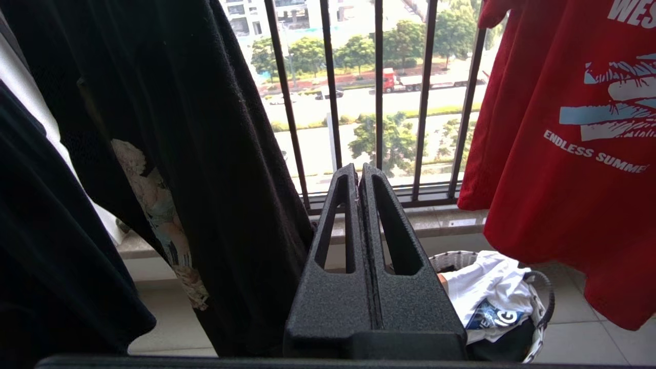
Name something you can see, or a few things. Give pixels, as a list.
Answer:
- black printed T-shirt [168,127]

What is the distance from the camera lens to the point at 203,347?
1.068 m

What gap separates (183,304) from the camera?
1.158 m
